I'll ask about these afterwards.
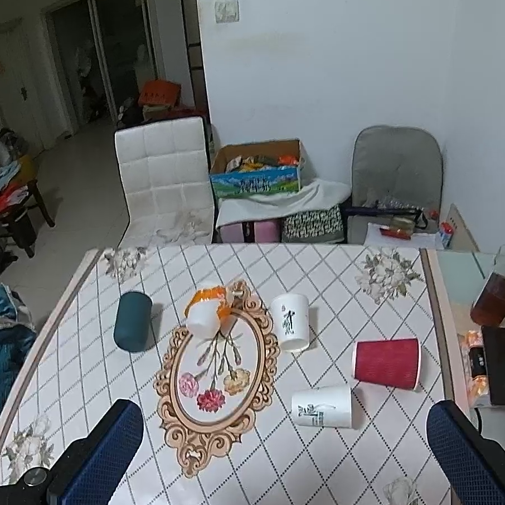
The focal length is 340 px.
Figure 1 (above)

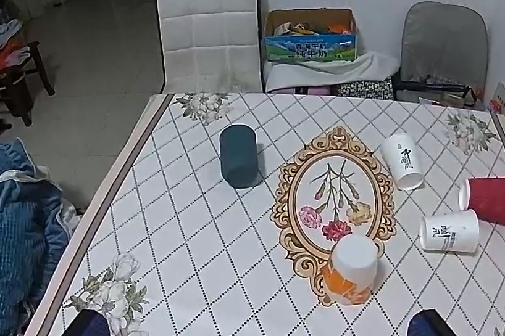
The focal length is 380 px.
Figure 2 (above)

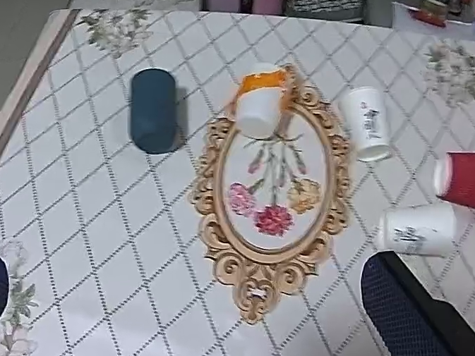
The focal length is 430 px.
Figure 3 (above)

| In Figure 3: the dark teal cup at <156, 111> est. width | 7.0 centimeters |
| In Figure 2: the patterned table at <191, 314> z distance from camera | 54.7 centimeters |
